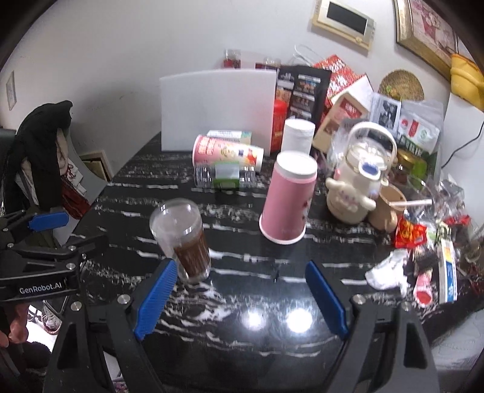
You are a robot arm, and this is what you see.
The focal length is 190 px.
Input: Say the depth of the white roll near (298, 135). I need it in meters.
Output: Around 0.384 meters.
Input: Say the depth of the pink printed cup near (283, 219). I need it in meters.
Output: Around 0.286 meters.
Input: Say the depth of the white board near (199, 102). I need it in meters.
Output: Around 0.458 meters.
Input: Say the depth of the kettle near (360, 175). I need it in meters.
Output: Around 0.264 meters.
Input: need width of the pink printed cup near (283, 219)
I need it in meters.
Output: Somewhere near 0.068 meters.
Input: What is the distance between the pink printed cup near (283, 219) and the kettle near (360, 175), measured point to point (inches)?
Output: I'd say 6.1 inches.
